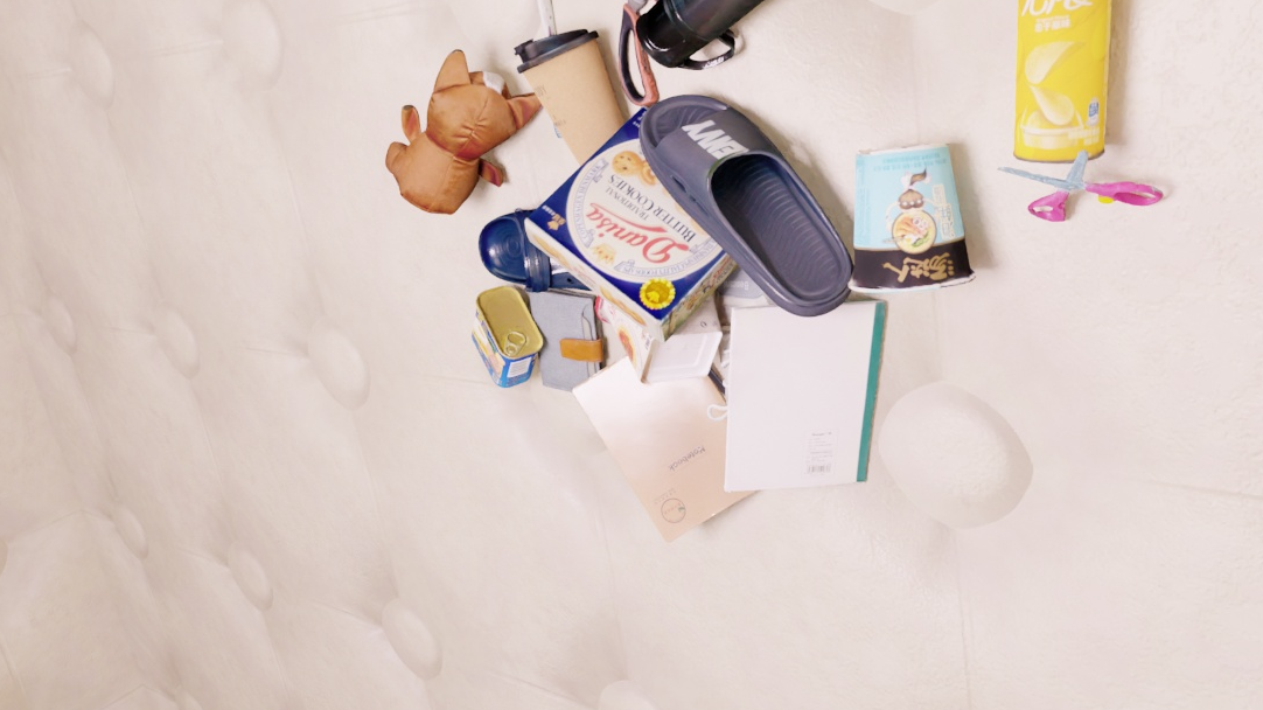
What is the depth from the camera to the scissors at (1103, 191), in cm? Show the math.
Edge pixels: (1000, 169), (1162, 197)
True span across the view ~ 13.0 cm
Span in the image = sqrt((1162 - 1000)**2 + (197 - 169)**2) = 164 px
Focal length ~ 1070 px
Depth = focal length * true span / span in the image = 1070 * 13.0 / 164 = 84.8 cm
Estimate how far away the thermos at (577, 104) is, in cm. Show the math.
Edge pixels: (543, 37), (586, 160)
True span across the view ~ 13.7 cm
Span in the image = sqrt((586 - 543)**2 + (160 - 37)**2) = 130 px
Depth = focal length * true span / span in the image = 1070 * 13.7 / 130 = 112.8 cm
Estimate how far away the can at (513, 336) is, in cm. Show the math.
Edge pixels: (486, 289), (525, 381)
True span across the view ~ 12.4 cm
Span in the image = sqrt((525 - 486)**2 + (381 - 289)**2) = 100 px
Depth = focal length * true span / span in the image = 1070 * 12.4 / 100 = 132.7 cm
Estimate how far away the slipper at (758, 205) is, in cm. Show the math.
Edge pixels: (659, 101), (841, 304)
True span across the view ~ 25.3 cm
Span in the image = sqrt((841 - 659)**2 + (304 - 101)**2) = 273 px
Depth = focal length * true span / span in the image = 1070 * 25.3 / 273 = 99.2 cm
